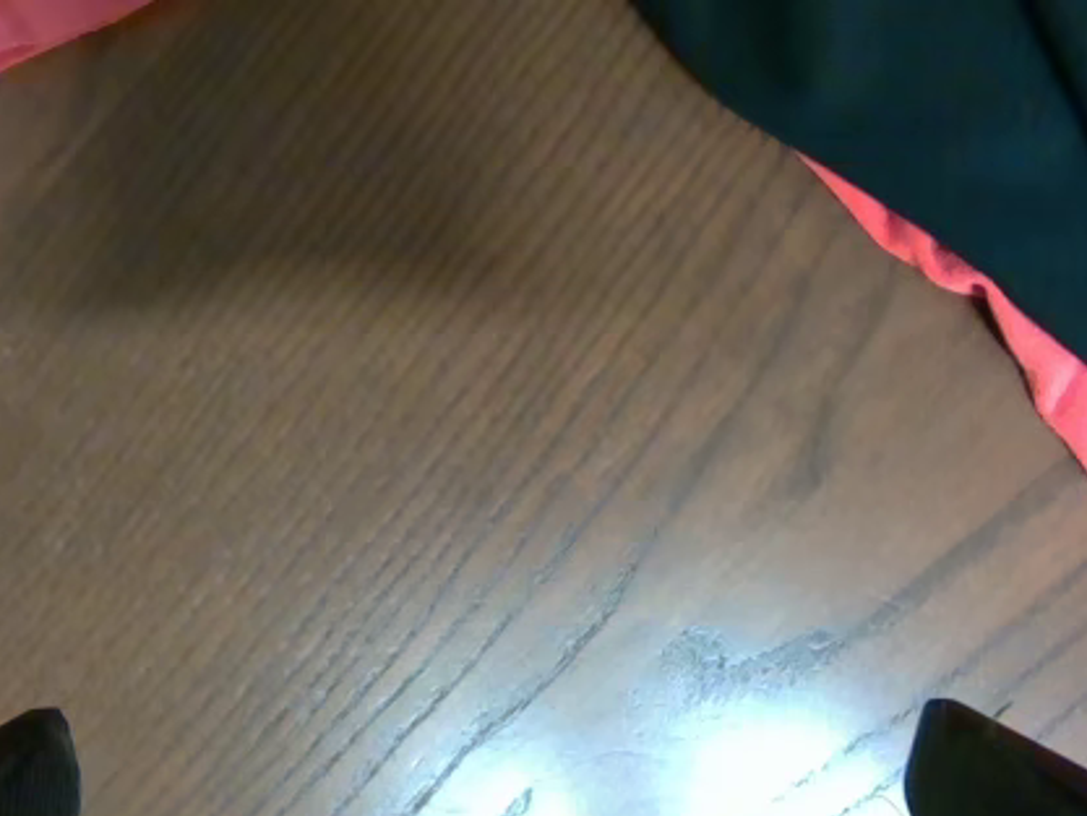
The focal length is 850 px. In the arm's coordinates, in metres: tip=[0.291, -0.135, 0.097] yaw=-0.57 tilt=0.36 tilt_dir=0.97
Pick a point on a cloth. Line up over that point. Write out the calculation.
Cloth: pixel (1085, 134)
Spot straight below the gripper: (481, 580)
Offset right in the image ≈ 0.129 m
Offset up in the image ≈ 0.101 m
Image right, in the arm's axes = (cos(yaw), sin(yaw)) = (cos(-0.57), sin(-0.57)) = (0.842, -0.540)
Image up, in the arm's axes = (-sin(yaw), cos(yaw)) = (0.540, 0.842)
Move = offset right × image right + offset up × image up = 0.129 × (0.842, -0.540) + 0.101 × (0.540, 0.842) = (0.163, 0.015) m
Target = tip + move = (0.291, -0.135) + (0.163, 0.015) = (0.454, -0.120) m
Length of the move = √(0.163² + 0.015²) = 0.164 m
Lined up before the move (within 0.02 m)? 0.164 ≥ 0.02, so no
